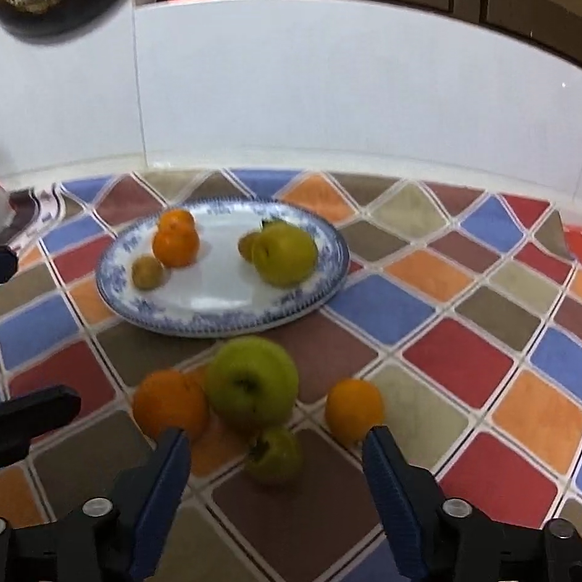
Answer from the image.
To drag a selection box from the center of the green apple at 252,381 to the center of the yellow apple at 286,253 in top-origin pixel coordinates, would the y displacement be positive or negative?
[A] positive [B] negative
B
Which side of the image has the small brownish fruit at 147,271 in it, right or left?
[A] right [B] left
B
If the robot grabbed the orange at 170,403 when it meant to grab the yellow apple at 286,253, did it err to the right or left?
[A] right [B] left
B
